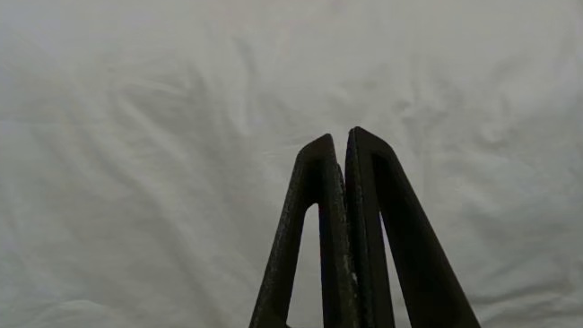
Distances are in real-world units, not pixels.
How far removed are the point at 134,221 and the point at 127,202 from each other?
0.017 metres

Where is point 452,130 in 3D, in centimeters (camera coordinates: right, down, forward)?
(12.9, -2.7, 46.8)

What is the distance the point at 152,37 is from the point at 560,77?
0.329 meters

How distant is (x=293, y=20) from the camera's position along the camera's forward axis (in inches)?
19.71

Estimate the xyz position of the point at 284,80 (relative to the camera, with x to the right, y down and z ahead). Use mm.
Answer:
(-5, -67, 474)

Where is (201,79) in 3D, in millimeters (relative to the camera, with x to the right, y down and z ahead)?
(-72, -68, 473)

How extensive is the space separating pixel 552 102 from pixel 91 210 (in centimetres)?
38.2

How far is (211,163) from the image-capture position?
479 mm

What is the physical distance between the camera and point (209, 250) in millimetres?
493

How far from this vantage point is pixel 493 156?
46.4 centimetres

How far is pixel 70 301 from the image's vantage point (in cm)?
50.3

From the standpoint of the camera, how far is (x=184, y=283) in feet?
1.655

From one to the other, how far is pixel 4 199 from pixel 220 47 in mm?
220

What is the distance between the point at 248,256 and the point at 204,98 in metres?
0.136

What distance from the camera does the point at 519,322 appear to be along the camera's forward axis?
0.508m

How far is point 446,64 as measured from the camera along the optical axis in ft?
1.561

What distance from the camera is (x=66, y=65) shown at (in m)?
0.477

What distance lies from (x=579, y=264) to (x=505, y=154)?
0.390 feet
